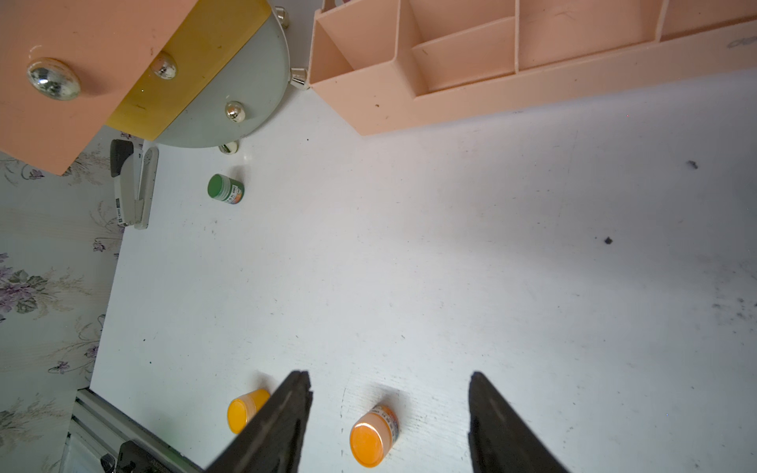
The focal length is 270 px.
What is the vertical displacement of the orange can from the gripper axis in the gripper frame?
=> down 19.5 cm
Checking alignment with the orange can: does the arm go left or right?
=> left
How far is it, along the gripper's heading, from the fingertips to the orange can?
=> 11.2 cm
